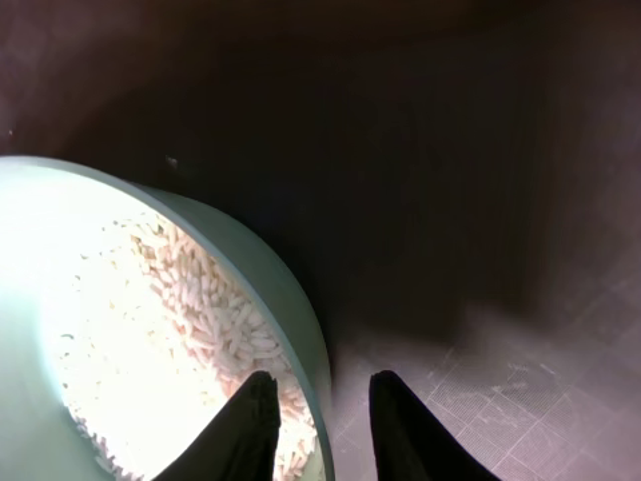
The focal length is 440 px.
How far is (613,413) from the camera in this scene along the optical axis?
106mm

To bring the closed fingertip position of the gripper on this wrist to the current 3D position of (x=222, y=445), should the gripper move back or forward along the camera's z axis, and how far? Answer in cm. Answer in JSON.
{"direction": "back", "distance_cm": 3.3}

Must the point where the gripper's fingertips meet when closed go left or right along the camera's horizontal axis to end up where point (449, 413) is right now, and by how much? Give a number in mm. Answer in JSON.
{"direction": "right", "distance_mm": 36}

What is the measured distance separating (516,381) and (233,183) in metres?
0.091

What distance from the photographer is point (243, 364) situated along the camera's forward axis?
122mm

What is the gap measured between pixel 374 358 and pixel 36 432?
10.9cm

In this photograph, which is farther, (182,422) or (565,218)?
(182,422)

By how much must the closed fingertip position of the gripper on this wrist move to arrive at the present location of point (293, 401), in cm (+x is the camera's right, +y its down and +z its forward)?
(-0.6, 1.1, 2.6)

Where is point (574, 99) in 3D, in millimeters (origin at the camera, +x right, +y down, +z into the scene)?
(57, -32, 97)

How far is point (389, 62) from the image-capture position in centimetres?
10.5

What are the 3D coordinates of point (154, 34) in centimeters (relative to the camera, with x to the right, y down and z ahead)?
(-4.6, -5.7, 11.8)

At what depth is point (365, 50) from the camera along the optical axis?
0.106 metres

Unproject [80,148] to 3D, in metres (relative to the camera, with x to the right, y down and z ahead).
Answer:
(-0.072, -0.028, 0.130)

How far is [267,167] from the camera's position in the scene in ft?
0.383

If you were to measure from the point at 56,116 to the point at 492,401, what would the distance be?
0.149 meters

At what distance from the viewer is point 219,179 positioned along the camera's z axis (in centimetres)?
12.1

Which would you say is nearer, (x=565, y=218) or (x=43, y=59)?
(x=565, y=218)

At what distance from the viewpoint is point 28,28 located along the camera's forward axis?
5.02 inches

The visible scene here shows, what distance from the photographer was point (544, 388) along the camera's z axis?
109mm

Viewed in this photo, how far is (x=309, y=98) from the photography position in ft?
0.364

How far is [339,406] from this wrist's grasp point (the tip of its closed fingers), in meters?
0.032

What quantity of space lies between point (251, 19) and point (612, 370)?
125 millimetres

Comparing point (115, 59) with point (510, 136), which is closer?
point (510, 136)

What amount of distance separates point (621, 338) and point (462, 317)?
0.120 ft
